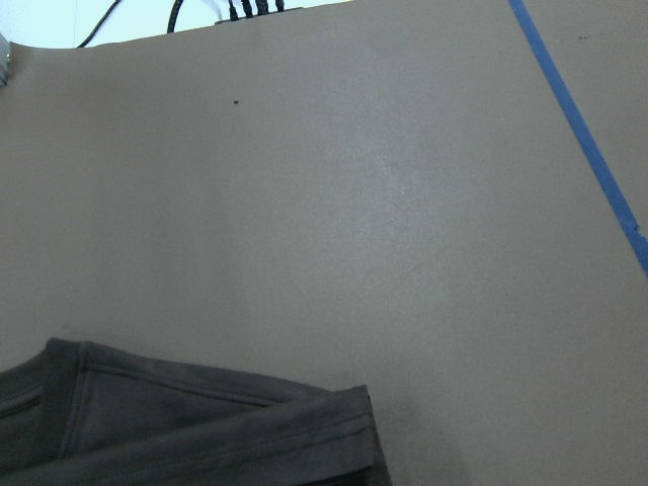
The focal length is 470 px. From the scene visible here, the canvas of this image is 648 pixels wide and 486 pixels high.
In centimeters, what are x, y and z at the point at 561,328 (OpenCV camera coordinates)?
(12.5, 4.6, 24.8)

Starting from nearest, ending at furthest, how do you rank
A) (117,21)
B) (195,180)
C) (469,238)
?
1. (469,238)
2. (195,180)
3. (117,21)

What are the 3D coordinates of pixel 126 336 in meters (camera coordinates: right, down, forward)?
(-0.109, 0.052, 0.257)

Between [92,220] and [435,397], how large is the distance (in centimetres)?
22.6

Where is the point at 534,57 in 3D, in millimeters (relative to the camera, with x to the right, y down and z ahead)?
(146, -129, 328)

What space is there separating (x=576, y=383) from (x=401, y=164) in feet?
0.51

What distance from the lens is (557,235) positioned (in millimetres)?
270

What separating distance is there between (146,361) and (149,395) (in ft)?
0.06

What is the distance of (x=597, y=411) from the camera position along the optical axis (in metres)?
0.23

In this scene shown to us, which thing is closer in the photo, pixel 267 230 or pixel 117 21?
pixel 267 230

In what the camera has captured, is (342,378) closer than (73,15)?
Yes

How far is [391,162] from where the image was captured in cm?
29.7

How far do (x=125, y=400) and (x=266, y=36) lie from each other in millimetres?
264

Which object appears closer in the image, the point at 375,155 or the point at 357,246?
the point at 357,246

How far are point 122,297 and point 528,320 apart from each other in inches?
8.87

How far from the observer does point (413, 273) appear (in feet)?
0.87

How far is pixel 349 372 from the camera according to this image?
0.24 metres

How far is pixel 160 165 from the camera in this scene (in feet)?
1.00

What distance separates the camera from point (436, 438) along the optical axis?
8.99 inches

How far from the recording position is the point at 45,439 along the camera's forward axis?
0.23 m

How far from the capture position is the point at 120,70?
0.34m

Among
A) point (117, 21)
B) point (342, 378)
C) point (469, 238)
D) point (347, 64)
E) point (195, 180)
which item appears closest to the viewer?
point (342, 378)

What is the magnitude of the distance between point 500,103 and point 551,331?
0.505 ft
